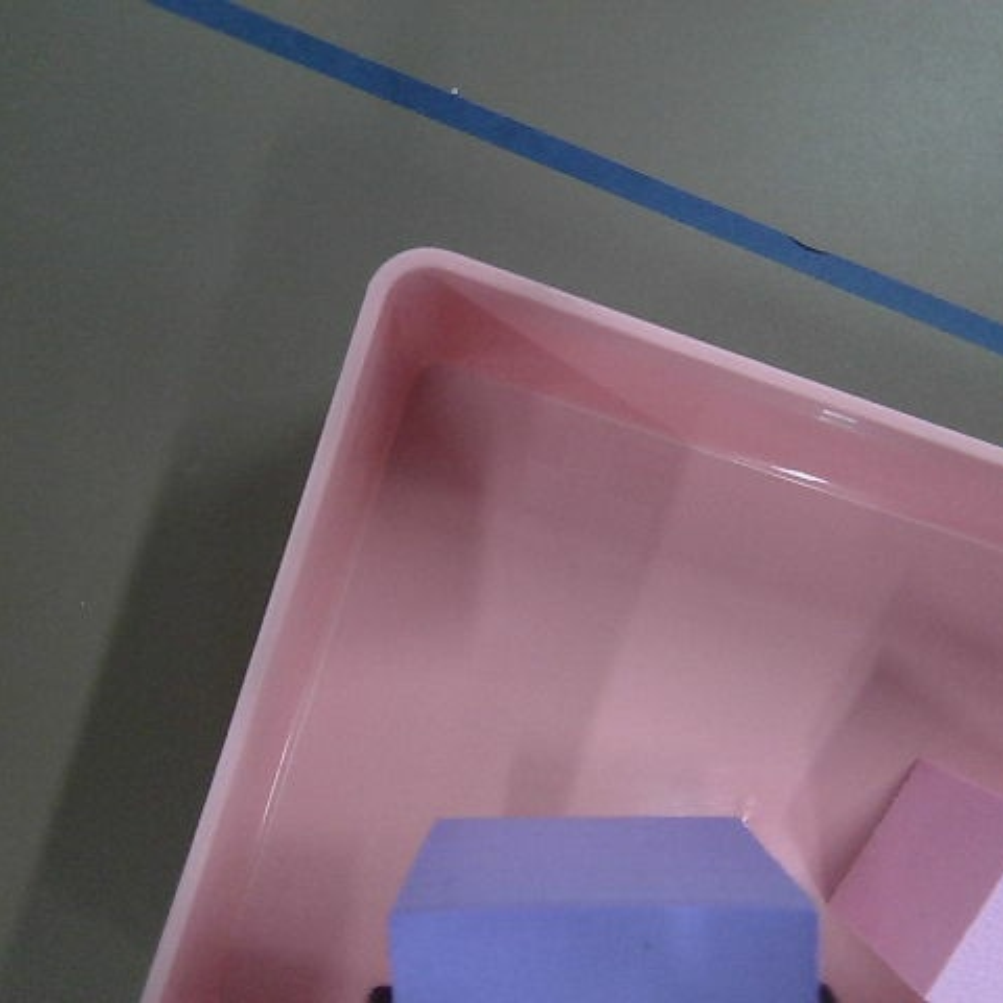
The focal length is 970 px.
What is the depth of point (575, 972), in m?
0.138
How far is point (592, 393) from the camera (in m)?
0.302
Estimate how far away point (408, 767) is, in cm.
31.6
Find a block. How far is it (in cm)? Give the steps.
Position in the image: (519, 910)
Edge pixels: (393, 910), (815, 910)
Size in the image = 815 − 393 = 422 px
Real size ≈ 6.0 cm
Distance from the camera = focal length × real size / size in the image = 970 × 6.0 / 422 = 13.8 cm
